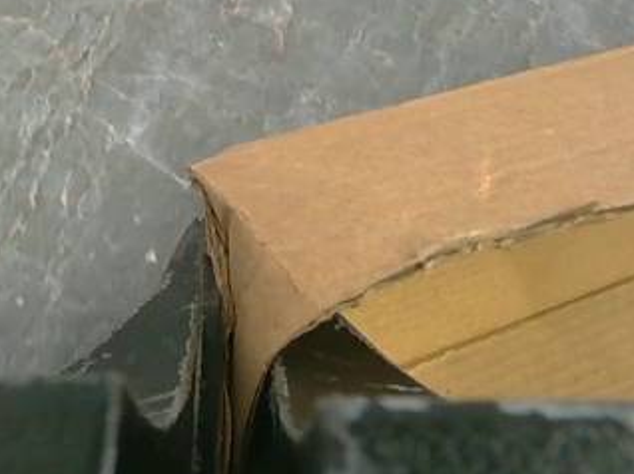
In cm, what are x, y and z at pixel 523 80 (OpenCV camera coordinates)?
(3.8, -2.9, 14.4)

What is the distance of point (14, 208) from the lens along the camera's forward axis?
193mm

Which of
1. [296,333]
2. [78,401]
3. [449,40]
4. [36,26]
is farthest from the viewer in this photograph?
[449,40]

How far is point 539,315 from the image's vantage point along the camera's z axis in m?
0.220

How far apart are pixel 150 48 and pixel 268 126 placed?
42 mm

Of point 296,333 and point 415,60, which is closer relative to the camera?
point 296,333

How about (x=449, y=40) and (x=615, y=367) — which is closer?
(x=615, y=367)

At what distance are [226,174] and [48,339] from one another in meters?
0.092

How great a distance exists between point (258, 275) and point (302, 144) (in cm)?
3.3

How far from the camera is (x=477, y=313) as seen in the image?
8.31 inches

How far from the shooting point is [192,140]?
216 millimetres

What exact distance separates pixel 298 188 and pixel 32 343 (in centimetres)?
10.3

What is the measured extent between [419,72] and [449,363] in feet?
0.313

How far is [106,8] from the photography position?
0.735 ft

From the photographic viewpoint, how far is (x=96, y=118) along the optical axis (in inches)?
8.24

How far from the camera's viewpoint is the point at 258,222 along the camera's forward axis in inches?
3.96

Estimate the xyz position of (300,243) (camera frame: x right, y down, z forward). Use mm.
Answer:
(-2, 1, 96)

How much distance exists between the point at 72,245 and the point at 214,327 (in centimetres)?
10.8

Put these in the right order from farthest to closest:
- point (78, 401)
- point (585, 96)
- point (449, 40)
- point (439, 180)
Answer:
point (449, 40)
point (585, 96)
point (439, 180)
point (78, 401)

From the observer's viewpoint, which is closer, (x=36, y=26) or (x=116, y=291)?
(x=116, y=291)

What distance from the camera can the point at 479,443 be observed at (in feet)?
0.112

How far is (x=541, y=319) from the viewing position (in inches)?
8.65

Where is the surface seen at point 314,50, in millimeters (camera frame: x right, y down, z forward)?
(-1, -59, 242)
